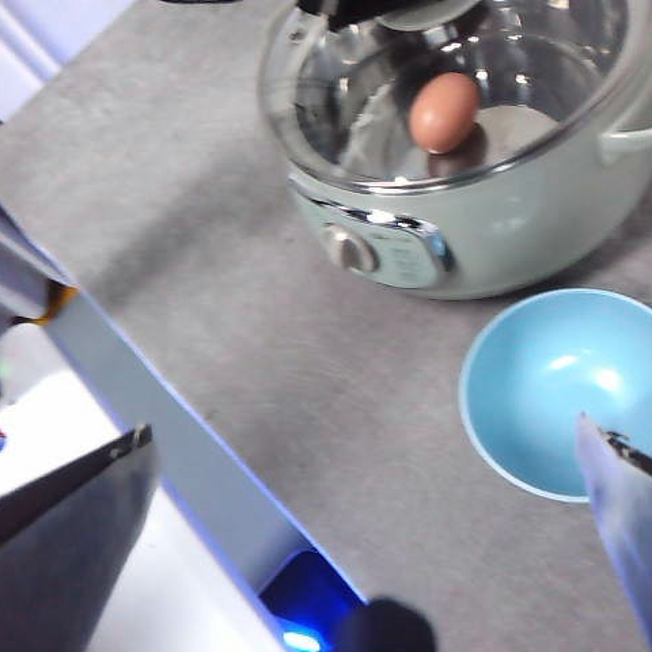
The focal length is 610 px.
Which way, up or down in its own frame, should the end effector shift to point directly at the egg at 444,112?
Up
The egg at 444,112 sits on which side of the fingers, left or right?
right
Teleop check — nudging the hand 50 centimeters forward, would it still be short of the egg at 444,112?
No
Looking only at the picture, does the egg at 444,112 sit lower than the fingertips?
No
